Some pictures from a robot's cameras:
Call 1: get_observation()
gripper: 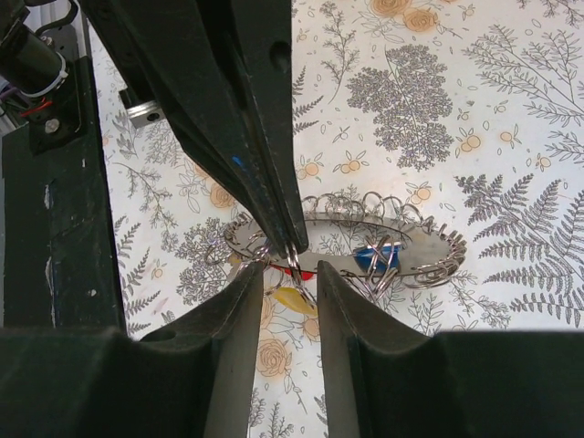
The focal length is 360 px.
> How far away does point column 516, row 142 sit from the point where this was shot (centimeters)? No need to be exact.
That's 28 centimeters.
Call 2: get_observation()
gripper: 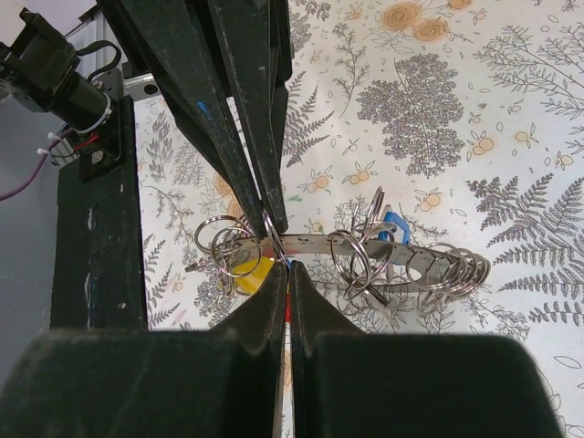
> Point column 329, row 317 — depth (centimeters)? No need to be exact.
The camera is 9 centimeters from point column 329, row 317.
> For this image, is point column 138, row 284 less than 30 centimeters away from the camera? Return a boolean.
False
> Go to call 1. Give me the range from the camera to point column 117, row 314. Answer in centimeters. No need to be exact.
Close to 31 centimeters.
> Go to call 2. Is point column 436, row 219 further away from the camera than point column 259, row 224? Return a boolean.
True
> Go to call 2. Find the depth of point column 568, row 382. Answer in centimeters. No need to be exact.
About 20 centimeters from the camera.
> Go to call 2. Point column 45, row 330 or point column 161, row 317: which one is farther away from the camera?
Point column 45, row 330 is more distant.
